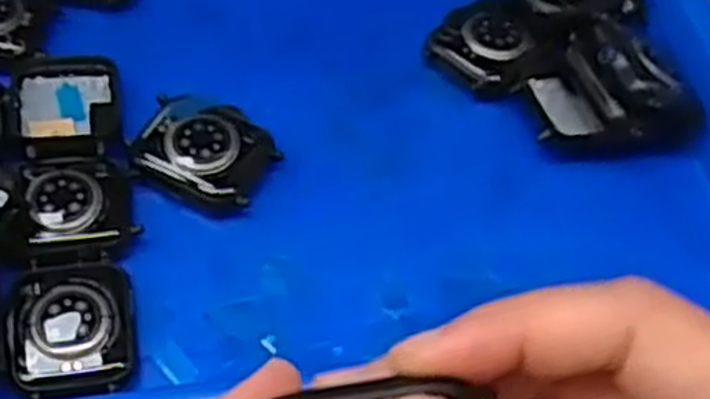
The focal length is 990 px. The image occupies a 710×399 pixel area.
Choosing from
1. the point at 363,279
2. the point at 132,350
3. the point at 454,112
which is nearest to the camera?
the point at 132,350

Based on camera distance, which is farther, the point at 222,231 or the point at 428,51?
the point at 428,51

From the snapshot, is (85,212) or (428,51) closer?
(85,212)

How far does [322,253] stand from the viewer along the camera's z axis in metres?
0.318

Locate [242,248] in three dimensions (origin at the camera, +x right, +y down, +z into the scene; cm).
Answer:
(-3.6, 1.6, 31.4)

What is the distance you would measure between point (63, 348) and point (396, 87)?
6.01 inches

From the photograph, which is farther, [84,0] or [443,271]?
[84,0]

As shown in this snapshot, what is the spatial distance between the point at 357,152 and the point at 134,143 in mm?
75

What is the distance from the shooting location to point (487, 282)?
31.7 cm

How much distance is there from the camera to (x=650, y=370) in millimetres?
176

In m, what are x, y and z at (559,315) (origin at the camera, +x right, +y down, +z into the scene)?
(0.035, 0.020, 0.177)

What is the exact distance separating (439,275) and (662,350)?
0.476 ft

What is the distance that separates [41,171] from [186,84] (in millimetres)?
65

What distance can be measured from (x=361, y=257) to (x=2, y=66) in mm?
139

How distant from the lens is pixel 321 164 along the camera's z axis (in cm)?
33.6

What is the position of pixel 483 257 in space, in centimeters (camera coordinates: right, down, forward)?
(4.1, 1.9, 32.1)

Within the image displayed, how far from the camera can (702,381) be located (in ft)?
0.569

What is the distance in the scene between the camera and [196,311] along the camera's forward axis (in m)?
0.299

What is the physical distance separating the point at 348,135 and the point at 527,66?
0.069 metres

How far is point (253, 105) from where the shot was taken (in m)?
0.349

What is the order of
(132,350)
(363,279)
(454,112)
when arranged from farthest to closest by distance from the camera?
(454,112) → (363,279) → (132,350)

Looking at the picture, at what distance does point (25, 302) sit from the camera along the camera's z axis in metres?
0.287

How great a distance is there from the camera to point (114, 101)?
1.108 ft
